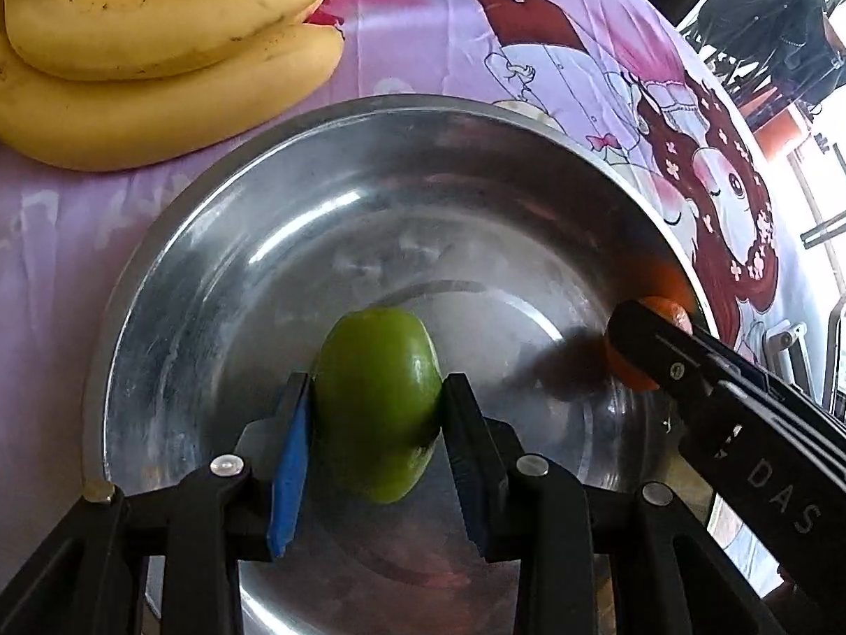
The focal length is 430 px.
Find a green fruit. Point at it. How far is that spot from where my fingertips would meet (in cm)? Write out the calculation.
Where the fingertips would meet: at (372, 388), depth ≈ 13.1 cm
Green fruit: at (380, 398), depth ≈ 10.5 cm
Ahead = object depth - fingertip depth = 10.5 - 13.1 = -2.6 cm
Right of the fingertips ≈ 0.2 cm
Down from the fingertips ≈ -0.4 cm
Distance = √(ahead² + right² + down²) = √((-2.6)² + 0.2² + (-0.4)²) = 2.6 cm
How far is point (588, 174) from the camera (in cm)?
15.7
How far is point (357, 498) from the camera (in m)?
0.127
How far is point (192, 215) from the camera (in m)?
0.114
